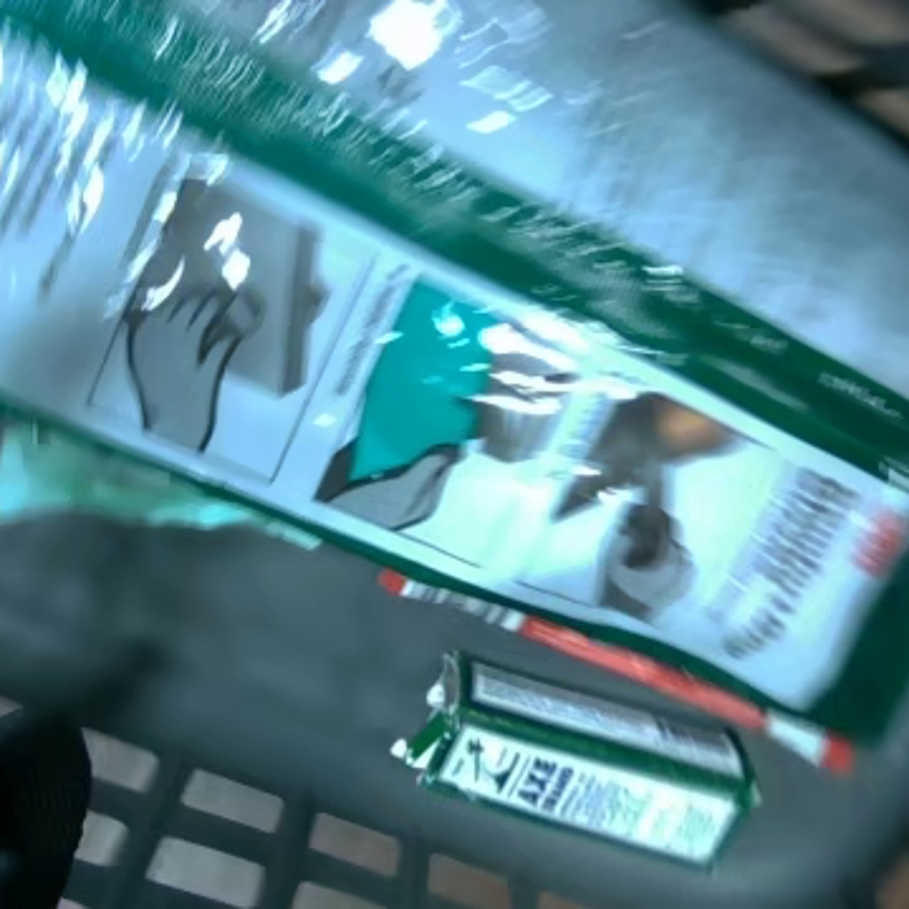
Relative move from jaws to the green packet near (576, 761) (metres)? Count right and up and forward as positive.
+0.019, -0.102, +0.094

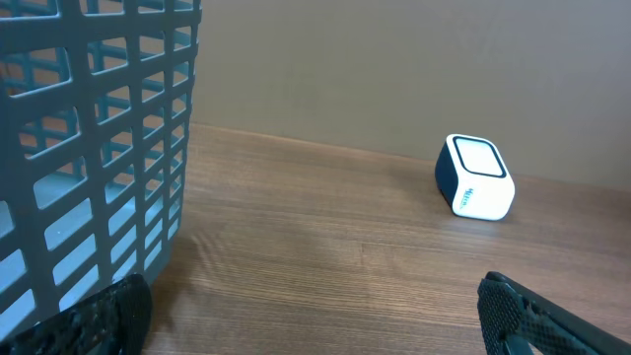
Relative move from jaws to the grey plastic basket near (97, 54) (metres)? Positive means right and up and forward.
-0.195, +0.047, +0.230

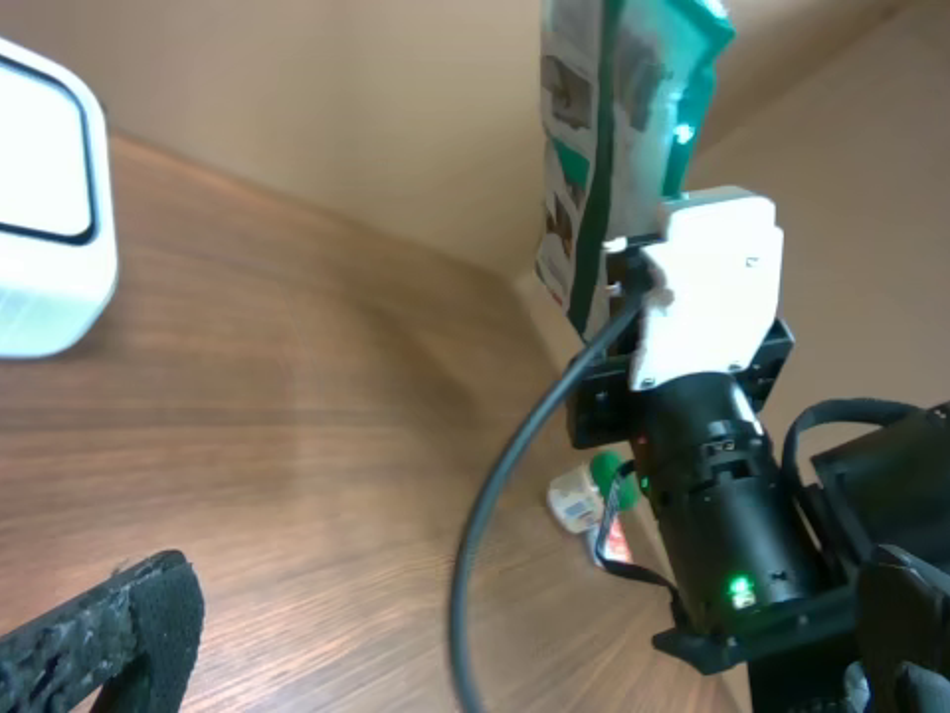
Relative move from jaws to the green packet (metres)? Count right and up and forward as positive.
+0.054, +0.076, +0.192

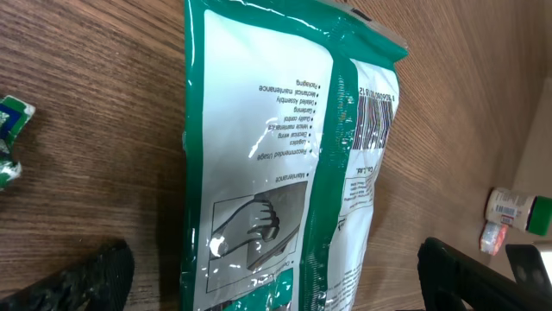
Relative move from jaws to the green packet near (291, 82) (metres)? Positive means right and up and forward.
+0.007, +0.050, +0.041

